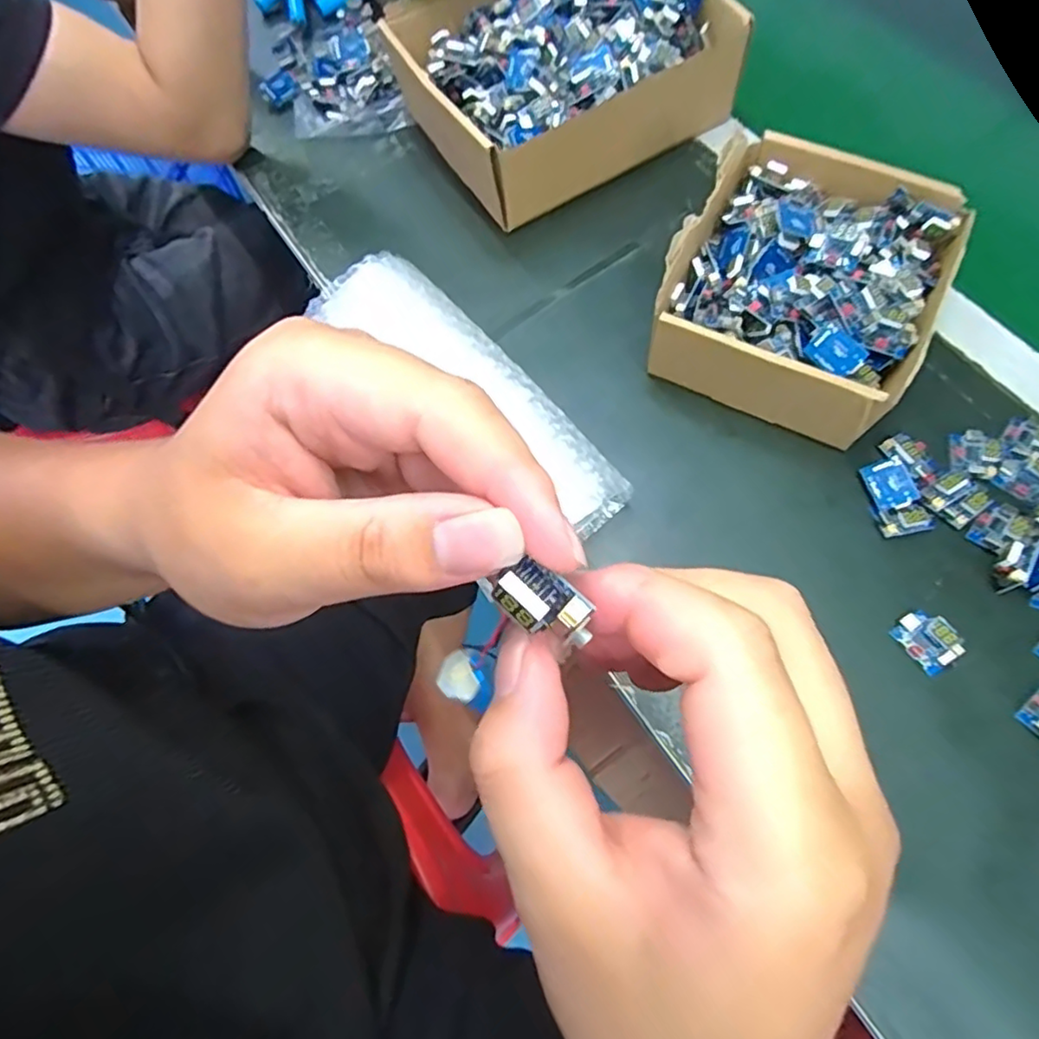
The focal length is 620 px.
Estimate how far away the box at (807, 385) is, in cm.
39.3
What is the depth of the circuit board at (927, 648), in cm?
32.7
